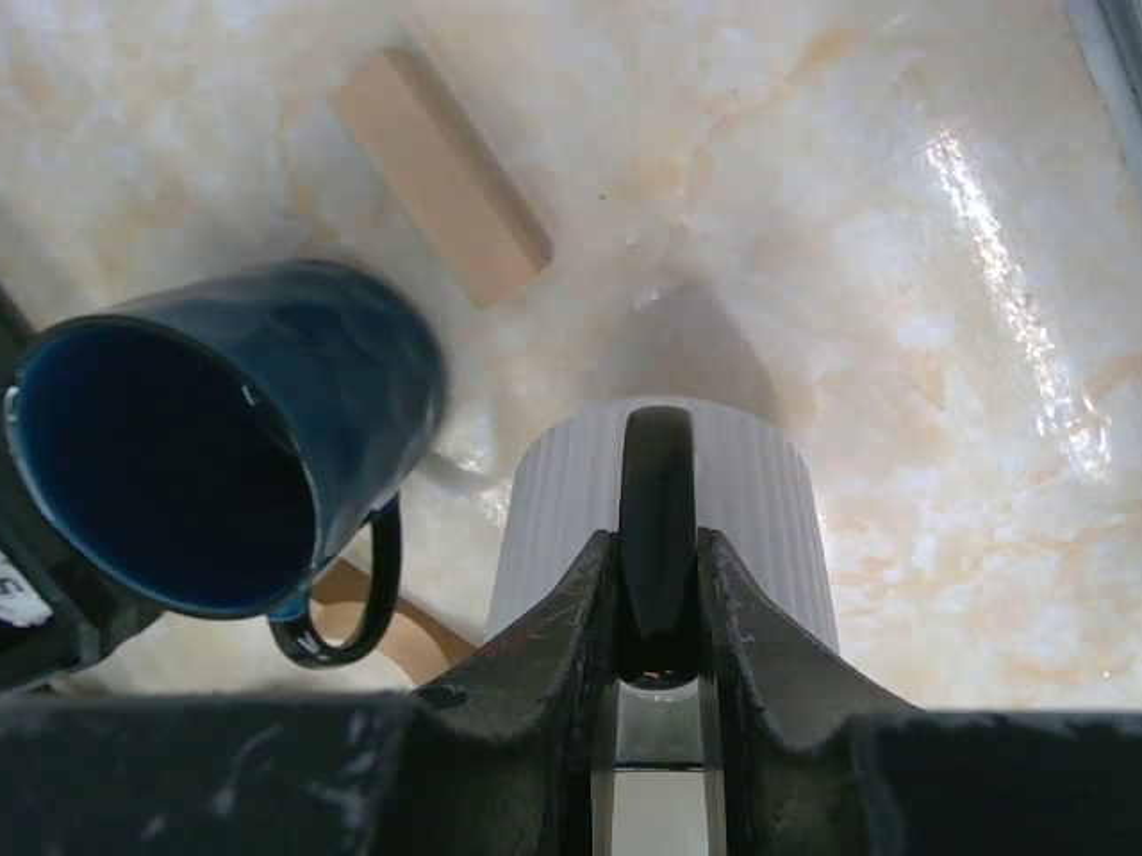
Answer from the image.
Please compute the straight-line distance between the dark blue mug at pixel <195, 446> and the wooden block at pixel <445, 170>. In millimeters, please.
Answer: Approx. 122 mm.
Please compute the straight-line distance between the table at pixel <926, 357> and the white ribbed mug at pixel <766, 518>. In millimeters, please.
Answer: Approx. 93 mm.
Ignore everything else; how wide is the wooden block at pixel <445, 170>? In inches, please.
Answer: Approx. 1.2 in.
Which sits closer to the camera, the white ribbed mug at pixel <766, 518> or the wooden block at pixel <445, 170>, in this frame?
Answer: The white ribbed mug.
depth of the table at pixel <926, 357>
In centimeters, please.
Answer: Approx. 23.9 cm.
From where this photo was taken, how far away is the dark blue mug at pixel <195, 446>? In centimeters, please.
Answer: Approx. 24.8 cm.
